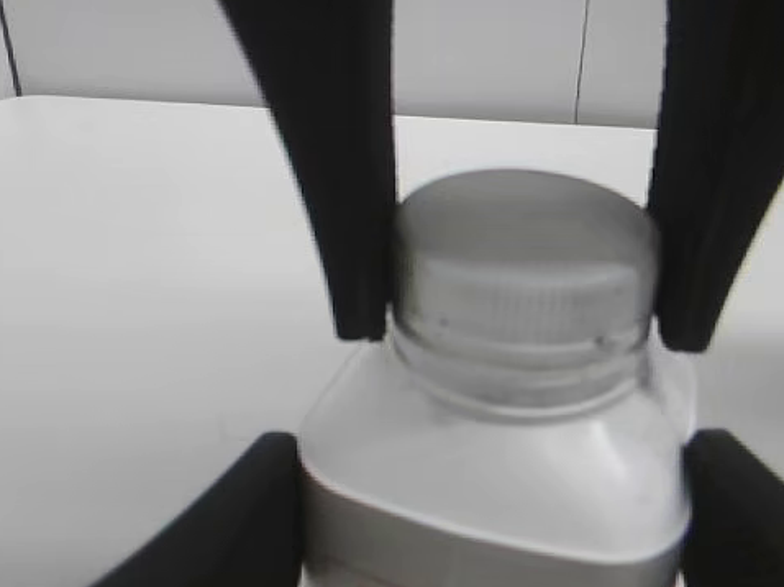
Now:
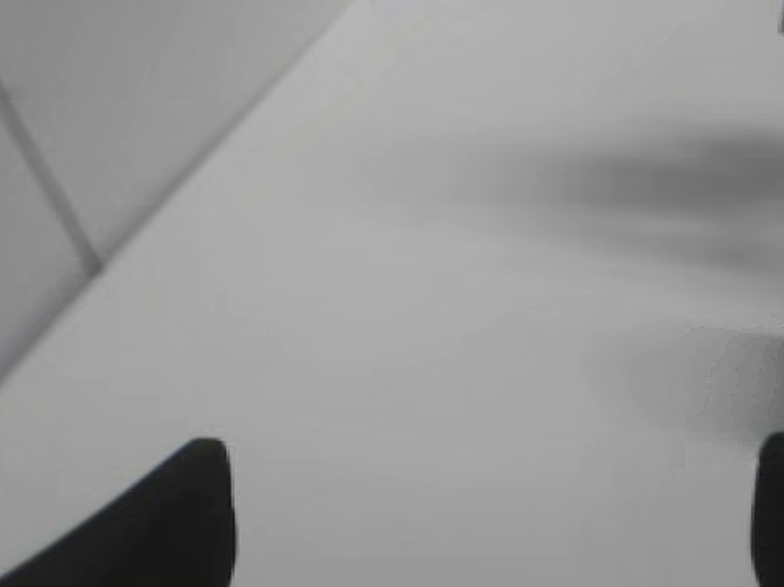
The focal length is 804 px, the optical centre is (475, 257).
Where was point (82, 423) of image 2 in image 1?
out of view
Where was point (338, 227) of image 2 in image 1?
out of view
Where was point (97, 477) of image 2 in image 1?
out of view
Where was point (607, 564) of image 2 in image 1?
out of view
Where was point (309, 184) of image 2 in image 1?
out of view
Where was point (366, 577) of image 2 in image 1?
out of view
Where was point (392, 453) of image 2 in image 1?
out of view
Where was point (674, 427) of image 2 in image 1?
out of view
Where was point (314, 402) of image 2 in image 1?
out of view
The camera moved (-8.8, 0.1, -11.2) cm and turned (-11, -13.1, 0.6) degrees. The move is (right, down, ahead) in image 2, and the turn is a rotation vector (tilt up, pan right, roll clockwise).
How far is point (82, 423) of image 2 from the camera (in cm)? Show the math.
Same point in image 1: out of view, so can't triangulate
Estimated depth ~ 38.0 cm
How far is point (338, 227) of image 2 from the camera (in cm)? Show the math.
Same point in image 1: out of view, so can't triangulate
Estimated depth ~ 48.6 cm
